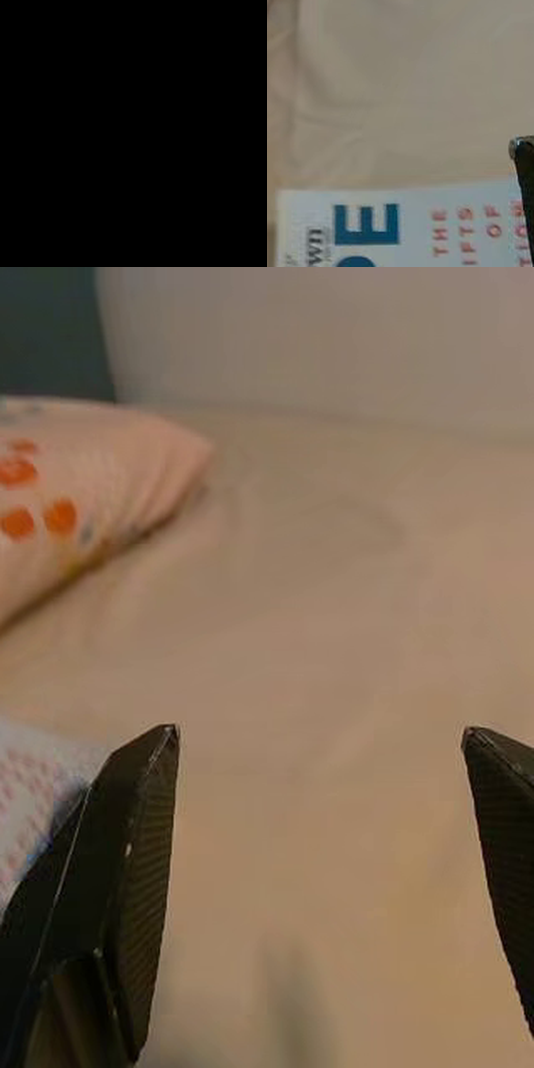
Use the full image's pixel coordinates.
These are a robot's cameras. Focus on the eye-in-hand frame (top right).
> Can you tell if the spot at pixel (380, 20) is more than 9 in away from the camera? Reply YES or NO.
YES
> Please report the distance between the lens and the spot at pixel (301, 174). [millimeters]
Roughly 419 mm from the viewpoint.
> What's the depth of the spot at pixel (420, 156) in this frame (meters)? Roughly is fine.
It's about 0.41 m away.
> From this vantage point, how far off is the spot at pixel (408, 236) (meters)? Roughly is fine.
0.32 m or so.
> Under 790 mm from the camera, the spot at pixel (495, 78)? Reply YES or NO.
YES
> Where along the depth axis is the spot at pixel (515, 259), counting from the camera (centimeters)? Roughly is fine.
Roughly 31 cm from the viewpoint.
